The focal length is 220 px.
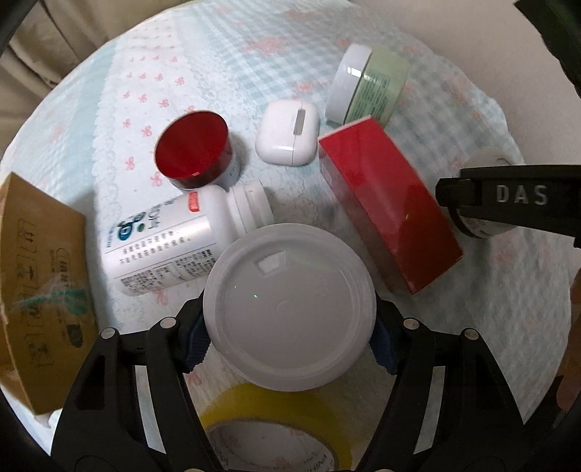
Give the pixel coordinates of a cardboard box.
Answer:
(40, 290)

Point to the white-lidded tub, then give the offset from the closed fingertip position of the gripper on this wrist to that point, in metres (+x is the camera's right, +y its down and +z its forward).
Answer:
(289, 308), offset (0.000, -0.001, -0.042)

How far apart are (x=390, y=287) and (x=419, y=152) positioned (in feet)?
0.387

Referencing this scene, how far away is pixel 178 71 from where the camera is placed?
201mm

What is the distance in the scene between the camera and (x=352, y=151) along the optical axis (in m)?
0.118

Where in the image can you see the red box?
(389,203)

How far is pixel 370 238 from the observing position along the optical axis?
123 mm

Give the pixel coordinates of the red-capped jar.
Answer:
(195, 151)

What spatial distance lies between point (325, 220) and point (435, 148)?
12.7cm

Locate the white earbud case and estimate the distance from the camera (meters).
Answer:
[289, 133], 0.151 meters

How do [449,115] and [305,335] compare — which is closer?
[305,335]

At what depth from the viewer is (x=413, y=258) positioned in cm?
10.0

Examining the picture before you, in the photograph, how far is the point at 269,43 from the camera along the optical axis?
0.211m

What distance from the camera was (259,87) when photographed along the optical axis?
18.7 cm

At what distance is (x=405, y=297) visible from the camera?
0.130 meters

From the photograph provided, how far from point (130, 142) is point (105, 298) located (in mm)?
153

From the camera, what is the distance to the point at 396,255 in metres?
0.101

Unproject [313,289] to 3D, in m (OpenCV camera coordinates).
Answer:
(0.010, 0.026, 0.091)

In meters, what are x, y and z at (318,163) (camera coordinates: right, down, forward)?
(0.021, -0.047, 0.160)

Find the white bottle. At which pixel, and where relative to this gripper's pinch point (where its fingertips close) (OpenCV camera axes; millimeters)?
(163, 243), offset (-65, -26, -29)

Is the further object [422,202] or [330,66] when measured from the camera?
[330,66]

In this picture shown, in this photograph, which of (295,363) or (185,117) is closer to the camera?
(295,363)

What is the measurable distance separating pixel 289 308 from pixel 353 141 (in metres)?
0.096
